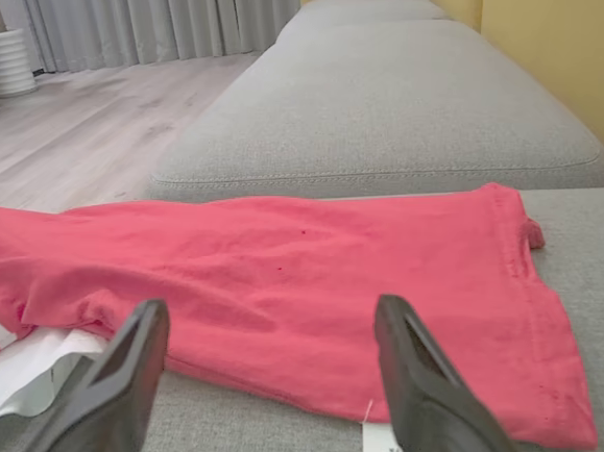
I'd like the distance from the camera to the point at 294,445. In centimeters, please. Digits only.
18.8

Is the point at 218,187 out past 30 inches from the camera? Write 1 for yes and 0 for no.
0

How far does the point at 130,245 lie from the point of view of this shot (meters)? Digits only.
0.304

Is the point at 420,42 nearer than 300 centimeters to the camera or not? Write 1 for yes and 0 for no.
1

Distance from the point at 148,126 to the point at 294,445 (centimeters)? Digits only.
212.4

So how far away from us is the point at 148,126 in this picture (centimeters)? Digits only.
215.0

